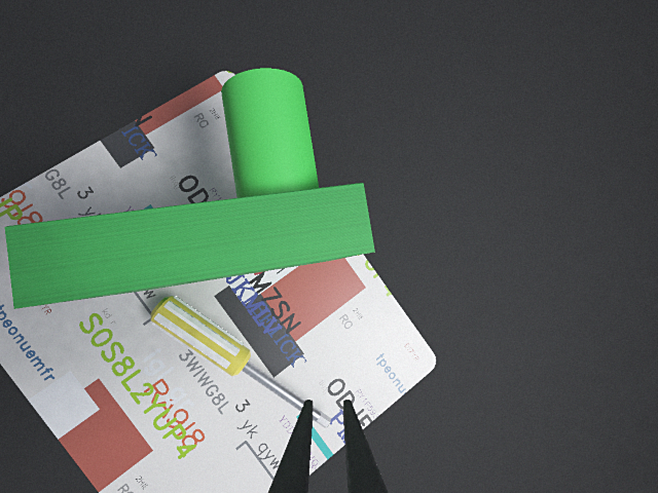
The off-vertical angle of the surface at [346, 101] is 90 deg.
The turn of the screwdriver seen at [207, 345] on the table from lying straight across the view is 36 deg.
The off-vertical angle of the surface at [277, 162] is 89 deg.
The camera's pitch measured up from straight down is 10 deg.
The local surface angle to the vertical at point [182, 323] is 83 deg.
